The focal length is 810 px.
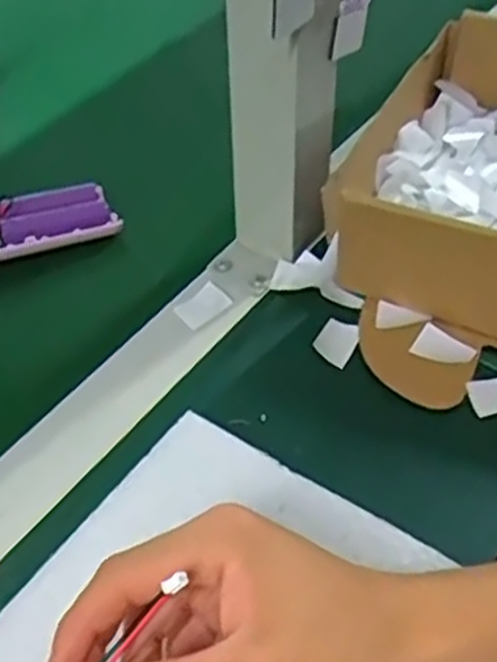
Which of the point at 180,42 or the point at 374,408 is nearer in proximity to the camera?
the point at 374,408

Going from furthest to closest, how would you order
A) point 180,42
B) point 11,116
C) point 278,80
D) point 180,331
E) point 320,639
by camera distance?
point 11,116 → point 180,42 → point 180,331 → point 278,80 → point 320,639

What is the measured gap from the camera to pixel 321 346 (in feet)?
1.41

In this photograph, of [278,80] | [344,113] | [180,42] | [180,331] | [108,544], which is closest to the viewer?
[108,544]

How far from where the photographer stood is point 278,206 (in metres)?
0.46

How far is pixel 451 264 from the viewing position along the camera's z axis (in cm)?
40.4

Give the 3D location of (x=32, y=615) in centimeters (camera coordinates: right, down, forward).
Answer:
(-8.8, 11.6, 32.6)

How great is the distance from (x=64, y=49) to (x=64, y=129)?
6.24 inches

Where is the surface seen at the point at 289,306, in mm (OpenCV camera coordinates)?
(23, -14, 455)

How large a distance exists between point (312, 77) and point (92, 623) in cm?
28.1

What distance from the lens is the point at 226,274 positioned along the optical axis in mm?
473

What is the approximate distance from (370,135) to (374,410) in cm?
15.9

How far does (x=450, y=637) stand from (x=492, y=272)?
196 mm

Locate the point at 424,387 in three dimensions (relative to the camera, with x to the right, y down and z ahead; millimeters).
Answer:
(89, 29, 411)

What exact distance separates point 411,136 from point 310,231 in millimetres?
104

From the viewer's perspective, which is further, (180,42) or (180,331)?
(180,42)

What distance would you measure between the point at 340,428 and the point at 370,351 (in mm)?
49

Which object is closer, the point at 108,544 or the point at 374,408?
the point at 108,544

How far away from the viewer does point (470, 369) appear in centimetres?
41.4

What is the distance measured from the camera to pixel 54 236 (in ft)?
1.58

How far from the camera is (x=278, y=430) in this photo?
0.40 metres

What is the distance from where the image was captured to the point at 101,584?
256 millimetres

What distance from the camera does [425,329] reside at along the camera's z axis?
0.43 m
